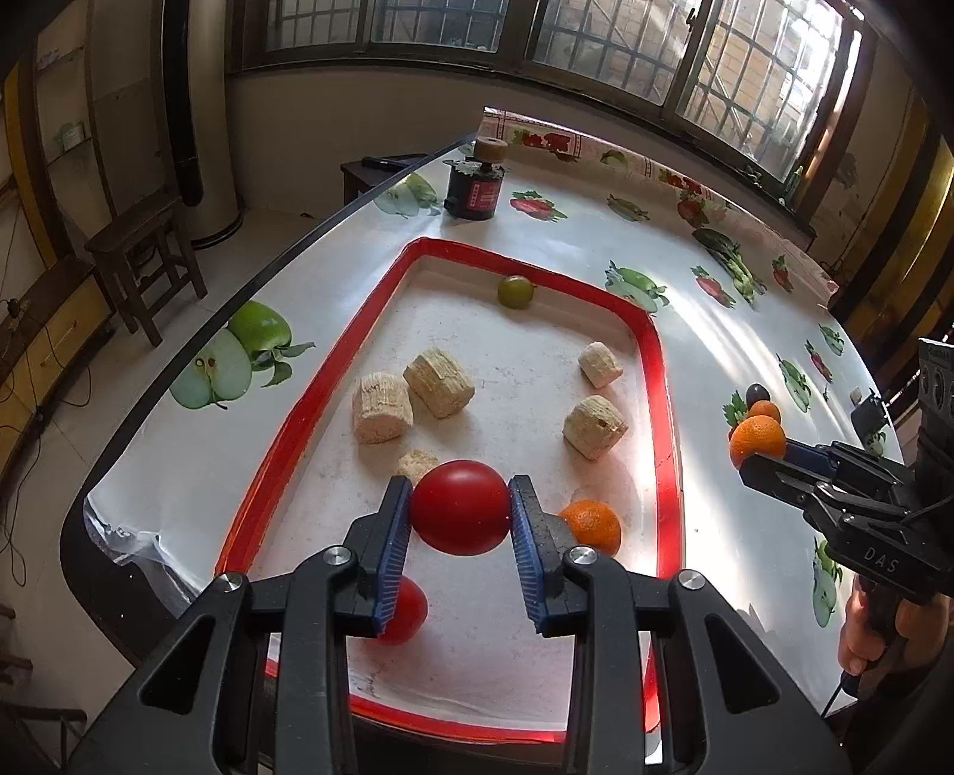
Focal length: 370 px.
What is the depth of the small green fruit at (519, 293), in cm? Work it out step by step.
Actual span ≈ 2.9 cm
Edge pixels: (497, 293), (533, 293)
Apparent span = 533 - 497 = 36 px
Distance from the camera = focal length × actual span / apparent span = 370 × 2.9 / 36 = 29.8 cm
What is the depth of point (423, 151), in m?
1.28
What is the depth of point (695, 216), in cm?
53.0
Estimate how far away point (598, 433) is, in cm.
19.0
